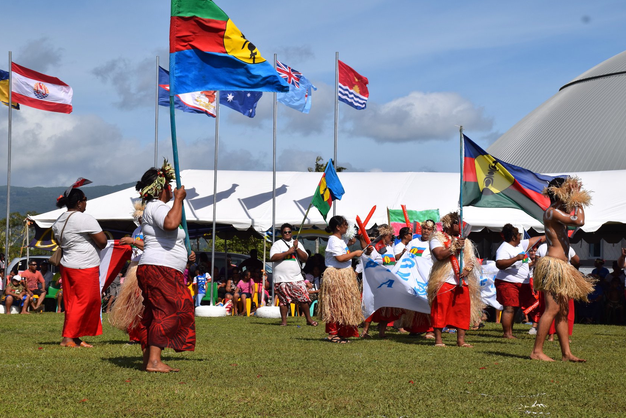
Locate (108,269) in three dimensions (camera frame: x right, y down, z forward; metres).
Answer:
(-2.67, 0.79, 9.34)

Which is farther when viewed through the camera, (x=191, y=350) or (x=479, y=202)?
(x=479, y=202)

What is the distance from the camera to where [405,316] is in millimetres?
10240

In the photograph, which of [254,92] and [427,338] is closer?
[427,338]

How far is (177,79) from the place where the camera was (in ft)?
24.3

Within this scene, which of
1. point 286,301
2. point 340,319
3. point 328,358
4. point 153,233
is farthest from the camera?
point 286,301

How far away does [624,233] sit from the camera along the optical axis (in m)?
16.9

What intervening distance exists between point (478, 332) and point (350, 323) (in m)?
3.59

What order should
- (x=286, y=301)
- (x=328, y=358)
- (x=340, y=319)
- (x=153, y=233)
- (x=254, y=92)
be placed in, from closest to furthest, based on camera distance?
(x=153, y=233)
(x=328, y=358)
(x=340, y=319)
(x=286, y=301)
(x=254, y=92)

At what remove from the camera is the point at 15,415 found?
419 centimetres

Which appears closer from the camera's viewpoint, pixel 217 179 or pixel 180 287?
pixel 180 287

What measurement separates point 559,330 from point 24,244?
1518cm

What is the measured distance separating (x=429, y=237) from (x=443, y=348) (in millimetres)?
2531

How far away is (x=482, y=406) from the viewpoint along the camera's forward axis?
15.6 ft

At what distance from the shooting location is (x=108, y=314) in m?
7.89

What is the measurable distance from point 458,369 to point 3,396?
12.7 feet

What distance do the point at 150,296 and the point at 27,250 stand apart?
43.4 ft

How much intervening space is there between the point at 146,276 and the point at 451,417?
9.70ft

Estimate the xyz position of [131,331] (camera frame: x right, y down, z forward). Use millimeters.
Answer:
(-1880, 1265, 7446)

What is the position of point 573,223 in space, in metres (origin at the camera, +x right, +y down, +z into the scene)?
(2.62, 0.15, 7.19)

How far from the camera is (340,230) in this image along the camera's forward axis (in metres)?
9.06

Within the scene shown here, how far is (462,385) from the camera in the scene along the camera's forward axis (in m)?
5.66

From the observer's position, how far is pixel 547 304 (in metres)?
7.28
